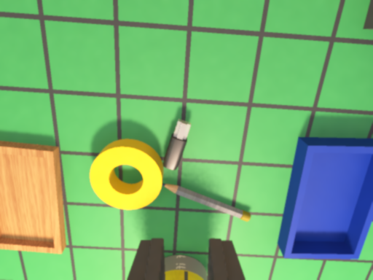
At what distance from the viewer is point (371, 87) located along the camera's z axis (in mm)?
223

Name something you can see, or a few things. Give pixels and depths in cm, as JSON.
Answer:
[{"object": "pencil", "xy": [208, 202], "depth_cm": 25.6}, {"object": "plug", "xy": [176, 145], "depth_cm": 22.7}, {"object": "tray", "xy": [328, 199], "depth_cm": 26.2}]

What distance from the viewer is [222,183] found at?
25.8cm

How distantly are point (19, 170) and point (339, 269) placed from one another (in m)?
0.370

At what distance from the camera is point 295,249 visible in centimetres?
27.1

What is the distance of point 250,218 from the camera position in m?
0.275

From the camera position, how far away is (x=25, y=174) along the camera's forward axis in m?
0.250

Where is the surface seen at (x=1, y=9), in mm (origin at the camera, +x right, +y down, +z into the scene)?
(-144, -102, 199)

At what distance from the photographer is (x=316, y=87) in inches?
8.76

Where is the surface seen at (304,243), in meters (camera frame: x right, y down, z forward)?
(0.128, 0.113, 0.279)

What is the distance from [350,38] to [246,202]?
0.574 ft

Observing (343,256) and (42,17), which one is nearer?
(42,17)

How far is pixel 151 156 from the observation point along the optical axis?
22.8 cm

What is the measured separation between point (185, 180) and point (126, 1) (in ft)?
0.544

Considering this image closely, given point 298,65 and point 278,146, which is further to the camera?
point 278,146

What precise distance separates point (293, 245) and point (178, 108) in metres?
0.194

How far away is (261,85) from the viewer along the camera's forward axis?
0.222 metres

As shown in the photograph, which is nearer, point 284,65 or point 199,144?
point 284,65
